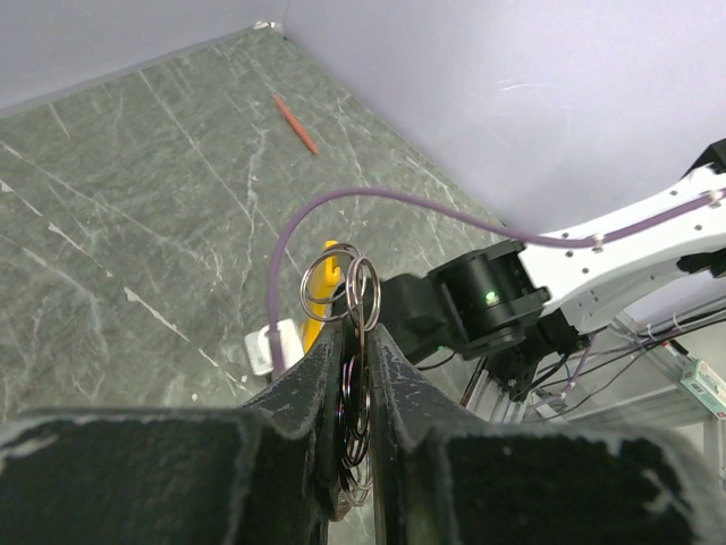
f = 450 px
The depth of pixel 33,31 is 530 mm.
As far as I can tell, pixel 246,212 is 649 mm from the camera.
From the camera's viewpoint, the farther of pixel 330,267 and pixel 152,152 is pixel 152,152.
A string stretched from pixel 515,396 to pixel 246,212 would measure 496 mm.
The range from the camera to pixel 515,396 is 689 mm.
Pixel 134,159 has a depth from the camera of 612 mm.
Measured from the camera, pixel 120,98 is 653 mm away.
The 3D distance between pixel 120,98 and pixel 330,267 comes to 638 mm.
